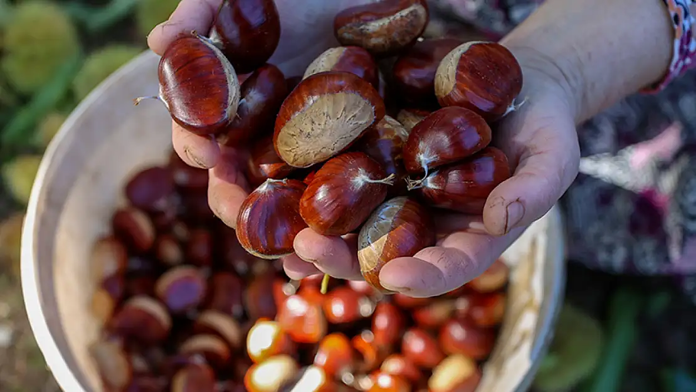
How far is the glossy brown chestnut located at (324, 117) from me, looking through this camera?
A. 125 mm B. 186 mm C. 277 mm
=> C
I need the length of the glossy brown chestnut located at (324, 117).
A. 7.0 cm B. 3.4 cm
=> B
